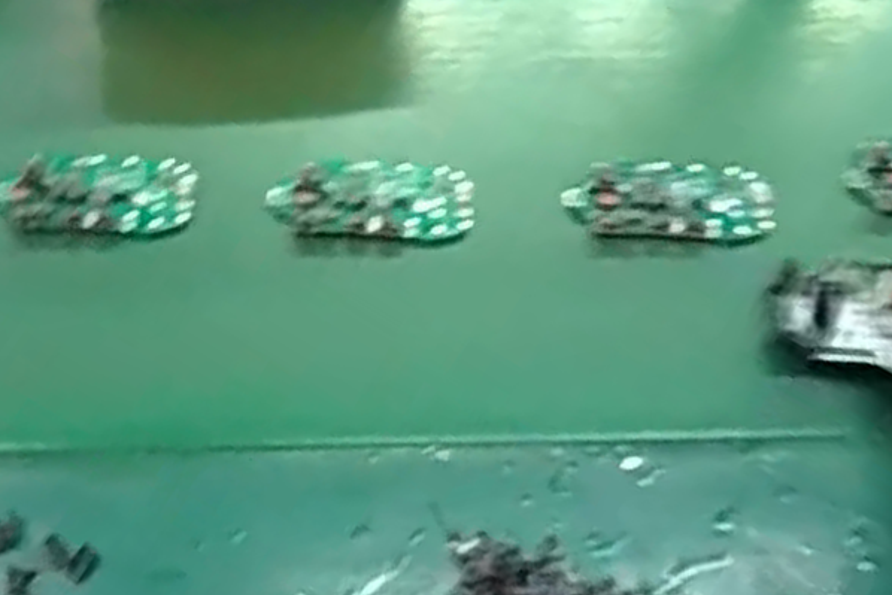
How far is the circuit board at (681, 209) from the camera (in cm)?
59.6
